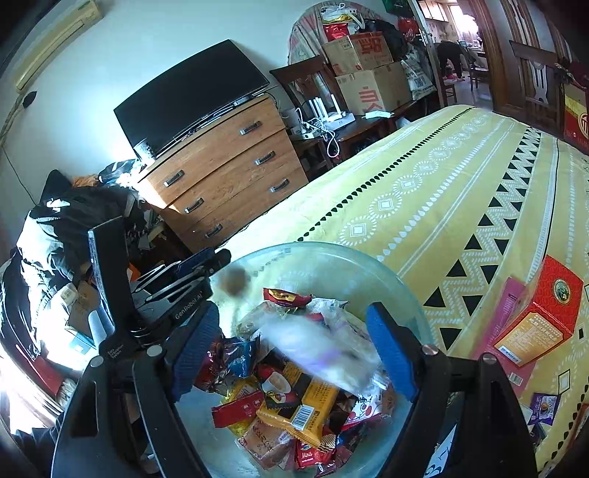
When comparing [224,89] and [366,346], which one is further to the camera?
[224,89]

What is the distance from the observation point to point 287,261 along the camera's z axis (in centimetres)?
34.0

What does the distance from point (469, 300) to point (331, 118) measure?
127.5 cm

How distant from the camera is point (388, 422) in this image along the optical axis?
149mm

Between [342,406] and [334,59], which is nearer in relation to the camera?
[342,406]

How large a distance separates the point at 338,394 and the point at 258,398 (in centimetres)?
9.2

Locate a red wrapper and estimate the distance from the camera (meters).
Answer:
(237, 408), 0.201 meters

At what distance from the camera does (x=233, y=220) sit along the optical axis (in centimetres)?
115.2

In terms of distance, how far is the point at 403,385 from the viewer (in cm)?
6.5

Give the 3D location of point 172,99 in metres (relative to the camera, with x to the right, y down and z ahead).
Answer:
(-0.660, -0.800, 0.914)

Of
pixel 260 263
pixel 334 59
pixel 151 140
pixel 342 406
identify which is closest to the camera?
pixel 342 406

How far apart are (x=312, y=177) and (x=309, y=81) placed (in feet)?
2.34

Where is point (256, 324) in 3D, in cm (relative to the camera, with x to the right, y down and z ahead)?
(-5.3, 11.4, 31.0)

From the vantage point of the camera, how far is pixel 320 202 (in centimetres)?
57.0

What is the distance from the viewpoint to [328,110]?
1247 mm

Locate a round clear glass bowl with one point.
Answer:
[372, 268]

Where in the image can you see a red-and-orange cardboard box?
[540, 316]

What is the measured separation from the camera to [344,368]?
0.631 ft

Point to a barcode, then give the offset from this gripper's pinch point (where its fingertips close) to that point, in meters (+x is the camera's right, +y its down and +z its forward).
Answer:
(302, 418), offset (0.007, 0.129, 0.040)

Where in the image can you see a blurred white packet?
[320,349]

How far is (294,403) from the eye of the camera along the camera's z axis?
0.600 ft

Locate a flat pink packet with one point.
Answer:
[504, 308]

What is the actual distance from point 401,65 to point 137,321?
74.54 inches
